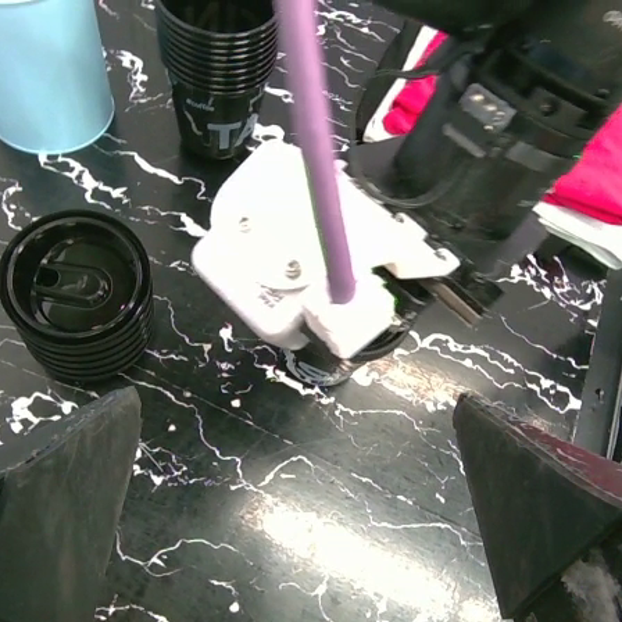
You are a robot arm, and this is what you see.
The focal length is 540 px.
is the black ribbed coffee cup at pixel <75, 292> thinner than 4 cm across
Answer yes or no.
no
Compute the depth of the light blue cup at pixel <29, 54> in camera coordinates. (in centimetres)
37.1
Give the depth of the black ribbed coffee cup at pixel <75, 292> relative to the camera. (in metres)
0.343
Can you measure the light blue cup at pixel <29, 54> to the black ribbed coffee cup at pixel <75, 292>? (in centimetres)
17.5
